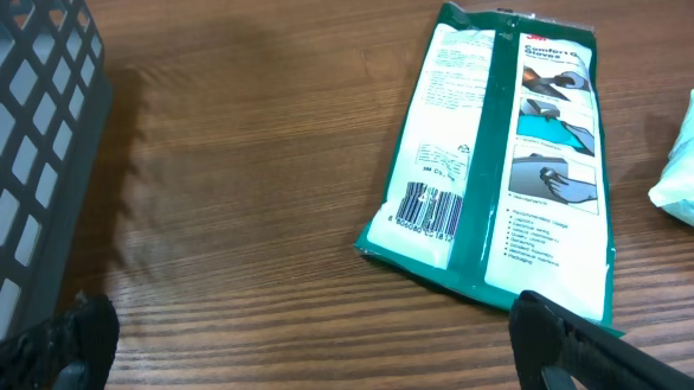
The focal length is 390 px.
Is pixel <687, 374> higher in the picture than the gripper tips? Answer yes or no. no
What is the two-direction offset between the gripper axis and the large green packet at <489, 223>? 103 millimetres to the right, 52 millimetres down
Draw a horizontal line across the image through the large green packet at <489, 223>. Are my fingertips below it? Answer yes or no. yes
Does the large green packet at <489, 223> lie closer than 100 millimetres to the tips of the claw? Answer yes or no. no
